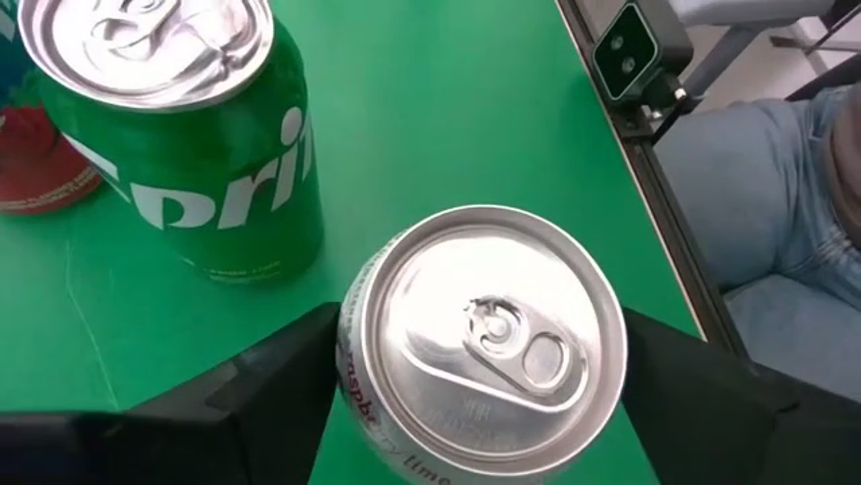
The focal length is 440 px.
Operator: What depth does the camera see the silver-white can at 491,336 at in cm? Roughly is fine. Answer in JSON.
Robot: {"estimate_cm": 9}
